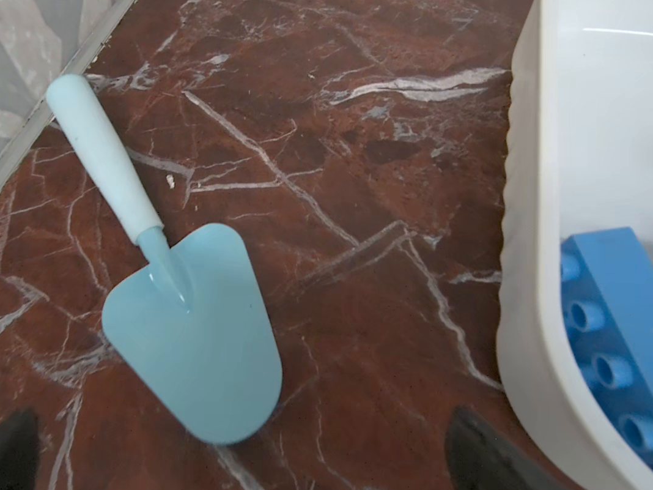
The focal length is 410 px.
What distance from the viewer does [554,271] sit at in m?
0.14

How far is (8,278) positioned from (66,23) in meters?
0.23

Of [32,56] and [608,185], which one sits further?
[32,56]

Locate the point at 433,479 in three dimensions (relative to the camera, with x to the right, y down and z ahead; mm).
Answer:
(37, 80, 173)

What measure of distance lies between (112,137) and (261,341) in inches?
5.07

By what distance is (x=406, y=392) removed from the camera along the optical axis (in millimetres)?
184

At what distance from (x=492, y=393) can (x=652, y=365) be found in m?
0.05

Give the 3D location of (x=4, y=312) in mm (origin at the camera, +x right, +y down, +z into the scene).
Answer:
(-161, 33, 182)

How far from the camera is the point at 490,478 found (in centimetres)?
9.1

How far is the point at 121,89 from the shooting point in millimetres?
240

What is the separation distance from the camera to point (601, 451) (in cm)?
12.2

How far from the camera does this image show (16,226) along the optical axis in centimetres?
20.0

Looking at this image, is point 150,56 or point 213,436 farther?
point 150,56

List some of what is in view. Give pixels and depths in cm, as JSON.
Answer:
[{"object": "pale blue plastic trowel", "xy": [190, 336], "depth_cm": 17.7}]

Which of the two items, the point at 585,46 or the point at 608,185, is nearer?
the point at 608,185

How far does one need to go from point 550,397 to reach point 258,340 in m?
0.10

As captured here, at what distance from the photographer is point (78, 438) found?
0.17 m

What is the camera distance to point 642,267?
0.528 feet
